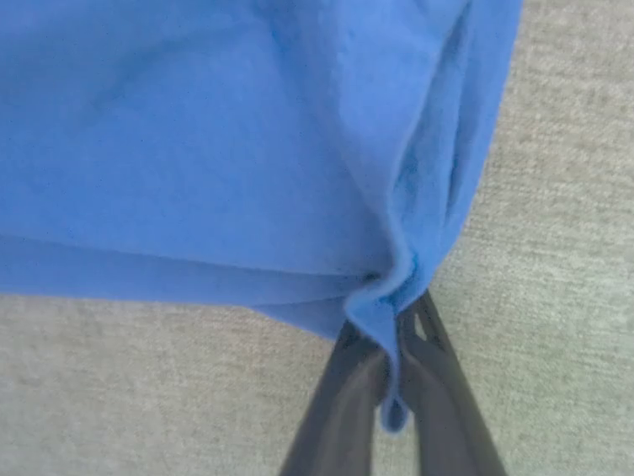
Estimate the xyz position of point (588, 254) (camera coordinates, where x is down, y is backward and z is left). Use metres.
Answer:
(0.003, -0.078, -0.055)

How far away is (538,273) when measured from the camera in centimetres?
8.1

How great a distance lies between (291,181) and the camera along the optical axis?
85mm

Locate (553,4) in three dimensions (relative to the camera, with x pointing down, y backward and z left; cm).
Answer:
(-4.2, -6.9, -4.2)

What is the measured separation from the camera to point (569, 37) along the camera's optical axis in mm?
70

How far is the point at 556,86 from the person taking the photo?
72 mm

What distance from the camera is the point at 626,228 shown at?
0.246ft

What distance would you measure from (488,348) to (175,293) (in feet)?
0.239

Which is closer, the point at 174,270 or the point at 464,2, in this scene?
the point at 464,2

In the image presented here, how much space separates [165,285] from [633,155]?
10.3 cm

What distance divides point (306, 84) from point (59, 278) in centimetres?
7.6

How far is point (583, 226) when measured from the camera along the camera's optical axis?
7.7 centimetres

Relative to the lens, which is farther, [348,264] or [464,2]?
[348,264]

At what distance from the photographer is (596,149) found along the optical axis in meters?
0.073

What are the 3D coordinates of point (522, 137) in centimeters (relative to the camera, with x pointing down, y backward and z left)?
(-1.9, -7.5, -4.0)

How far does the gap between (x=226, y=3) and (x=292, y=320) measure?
0.066m

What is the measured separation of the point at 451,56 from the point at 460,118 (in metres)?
0.011

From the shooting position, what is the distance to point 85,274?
0.105m

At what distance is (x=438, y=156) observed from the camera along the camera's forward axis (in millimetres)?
77

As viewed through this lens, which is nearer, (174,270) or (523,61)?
(523,61)
